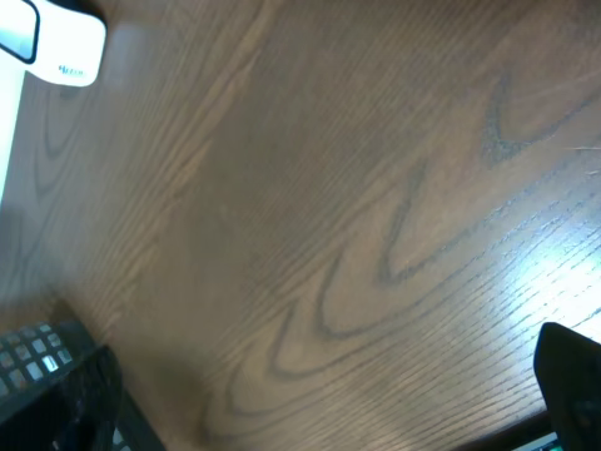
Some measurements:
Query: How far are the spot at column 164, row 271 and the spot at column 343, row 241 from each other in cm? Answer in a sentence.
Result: Going straight from the spot at column 164, row 271 to the spot at column 343, row 241 covers 27 cm.
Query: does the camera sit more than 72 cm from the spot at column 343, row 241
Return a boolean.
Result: False
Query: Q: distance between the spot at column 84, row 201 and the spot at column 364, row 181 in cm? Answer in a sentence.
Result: distance from the spot at column 84, row 201 to the spot at column 364, row 181 is roughly 45 cm
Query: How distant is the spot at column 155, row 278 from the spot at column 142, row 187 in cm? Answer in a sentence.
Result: The direct distance between the spot at column 142, row 187 and the spot at column 155, row 278 works out to 12 cm.
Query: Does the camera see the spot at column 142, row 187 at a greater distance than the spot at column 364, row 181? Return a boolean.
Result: True
